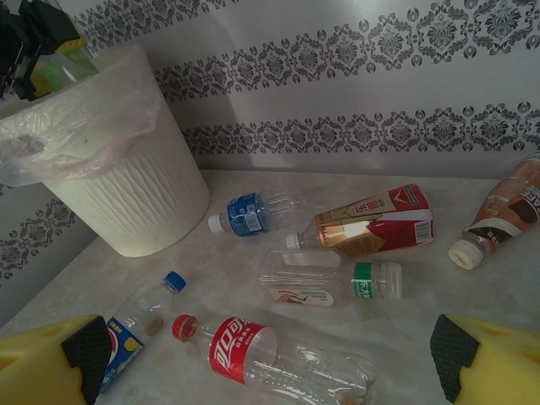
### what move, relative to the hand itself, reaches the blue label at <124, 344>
left by 18.2 cm, down by 26.2 cm, forward by 22.7 cm

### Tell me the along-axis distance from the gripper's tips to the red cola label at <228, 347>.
17.1 cm

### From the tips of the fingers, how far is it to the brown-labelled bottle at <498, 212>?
37.2 cm

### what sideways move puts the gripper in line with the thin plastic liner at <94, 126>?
left by 23.5 cm

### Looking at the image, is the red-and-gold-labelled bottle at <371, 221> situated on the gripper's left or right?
right

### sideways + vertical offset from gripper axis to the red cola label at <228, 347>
left by 4.2 cm, down by 20.2 cm

